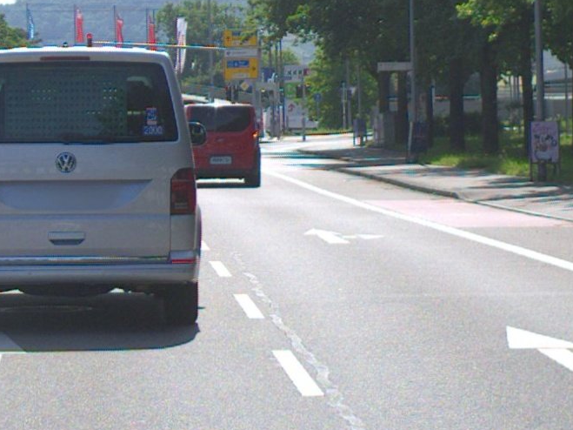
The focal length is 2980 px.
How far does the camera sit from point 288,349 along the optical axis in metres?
18.6

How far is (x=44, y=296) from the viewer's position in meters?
19.7

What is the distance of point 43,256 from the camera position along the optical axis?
19.5 m

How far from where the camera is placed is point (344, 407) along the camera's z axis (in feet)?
48.9

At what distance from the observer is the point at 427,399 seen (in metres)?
15.5

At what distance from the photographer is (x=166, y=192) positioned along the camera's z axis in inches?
773

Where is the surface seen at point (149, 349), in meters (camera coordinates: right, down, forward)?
(-0.86, 0.84, 18.61)

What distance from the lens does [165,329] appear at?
66.2 feet

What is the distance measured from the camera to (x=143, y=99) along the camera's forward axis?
774 inches

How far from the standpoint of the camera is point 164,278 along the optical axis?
19544 mm

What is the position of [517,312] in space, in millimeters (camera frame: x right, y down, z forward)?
(1674, 701, 21732)

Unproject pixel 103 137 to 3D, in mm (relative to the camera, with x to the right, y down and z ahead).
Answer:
(-1198, -501, 19558)
